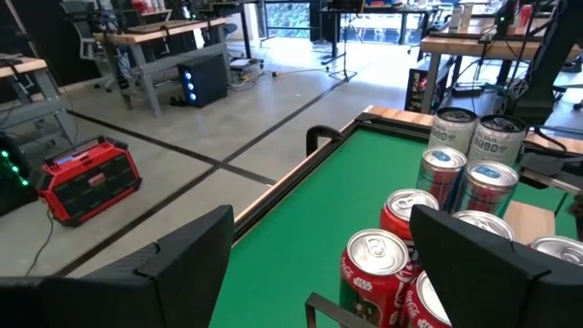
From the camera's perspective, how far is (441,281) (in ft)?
0.29

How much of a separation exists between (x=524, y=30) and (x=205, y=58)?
10.567 ft

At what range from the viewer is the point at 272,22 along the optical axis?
5521mm

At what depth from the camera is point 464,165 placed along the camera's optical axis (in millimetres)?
359

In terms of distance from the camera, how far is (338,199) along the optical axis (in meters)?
0.61

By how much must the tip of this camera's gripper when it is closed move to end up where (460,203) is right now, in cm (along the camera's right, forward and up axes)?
(19.7, 25.6, -2.7)

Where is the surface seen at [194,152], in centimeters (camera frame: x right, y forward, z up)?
(-91.8, 271.0, 13.1)

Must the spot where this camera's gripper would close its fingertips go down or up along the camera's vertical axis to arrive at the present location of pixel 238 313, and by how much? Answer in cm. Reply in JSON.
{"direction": "down", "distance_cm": 19.0}

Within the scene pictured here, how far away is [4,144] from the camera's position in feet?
6.68

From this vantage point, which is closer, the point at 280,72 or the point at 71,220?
the point at 71,220

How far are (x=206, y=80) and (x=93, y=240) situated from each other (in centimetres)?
245.4

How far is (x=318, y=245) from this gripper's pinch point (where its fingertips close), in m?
0.42

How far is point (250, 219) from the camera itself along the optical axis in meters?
0.56

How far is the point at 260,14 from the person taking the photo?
5.47 metres

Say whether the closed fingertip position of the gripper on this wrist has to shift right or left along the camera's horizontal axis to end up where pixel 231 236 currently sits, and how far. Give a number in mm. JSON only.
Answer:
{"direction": "left", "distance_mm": 32}

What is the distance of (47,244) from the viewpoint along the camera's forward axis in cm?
182.3

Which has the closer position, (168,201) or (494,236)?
(494,236)

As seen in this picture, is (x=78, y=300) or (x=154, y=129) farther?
(x=154, y=129)

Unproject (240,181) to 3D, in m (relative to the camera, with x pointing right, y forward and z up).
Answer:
(-0.414, 2.248, -0.113)

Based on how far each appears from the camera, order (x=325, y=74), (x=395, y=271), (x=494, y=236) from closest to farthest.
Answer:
(x=494, y=236) < (x=395, y=271) < (x=325, y=74)

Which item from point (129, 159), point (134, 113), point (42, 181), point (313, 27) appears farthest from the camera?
point (313, 27)

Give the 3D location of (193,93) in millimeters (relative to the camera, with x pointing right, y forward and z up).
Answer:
(-1255, 3664, 914)

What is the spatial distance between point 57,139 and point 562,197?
3473 mm

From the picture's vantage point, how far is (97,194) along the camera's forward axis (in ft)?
6.46

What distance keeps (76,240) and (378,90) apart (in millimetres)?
3357

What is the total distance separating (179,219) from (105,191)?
57.3cm

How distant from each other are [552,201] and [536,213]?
124 millimetres
